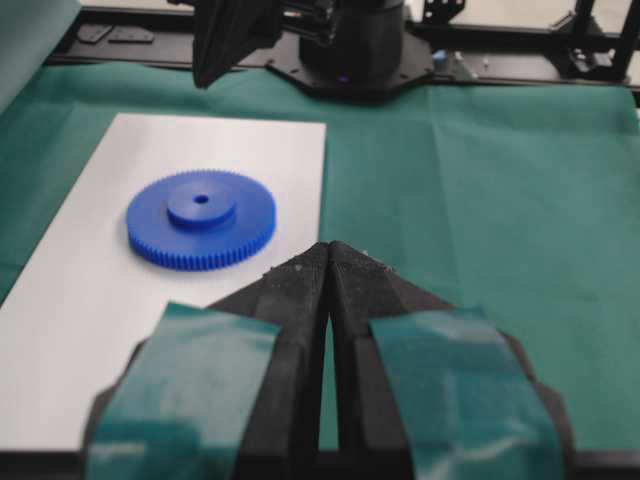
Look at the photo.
Question: Of the two, the point at x=536, y=32 and the small gear at pixel x=201, y=217, which is closest to the camera?
Answer: The small gear at pixel x=201, y=217

Question: What is the depth value of the point at x=106, y=24? I need it in millimetres.
Answer: 890 millimetres

Question: Given 2000 millimetres, is the point at x=532, y=61 nearer the camera than that?
Answer: Yep

Question: Give me the range from the camera to the point at x=368, y=64. I need it in millimetres.
Answer: 712 millimetres

